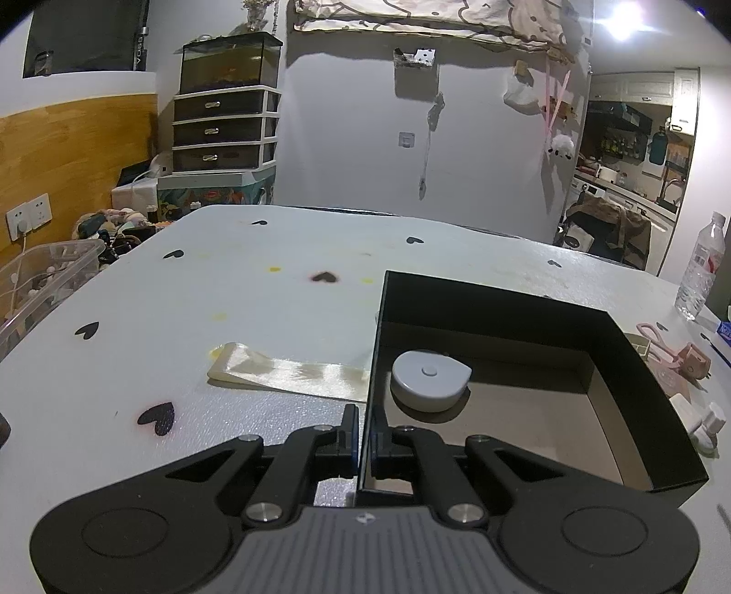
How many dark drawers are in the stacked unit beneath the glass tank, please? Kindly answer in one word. Three
Which is the more faraway one, point (x=256, y=94) or point (x=80, y=331)? Point (x=256, y=94)
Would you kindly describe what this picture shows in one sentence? A black gripper is in front of an open black box holding a rounded grey object, on a white table with dark heart shapes, in a room with a kitchen area in the background.
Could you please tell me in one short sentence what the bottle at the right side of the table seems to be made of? It seems to be made of clear plastic.
Which one is closer to the lens, the black cardboard box near (x=503, y=299) or point (x=114, y=134), in this image? The black cardboard box near (x=503, y=299)
Tell me how far into the scene point (x=574, y=216) sits, measured from the camera. 1115 mm
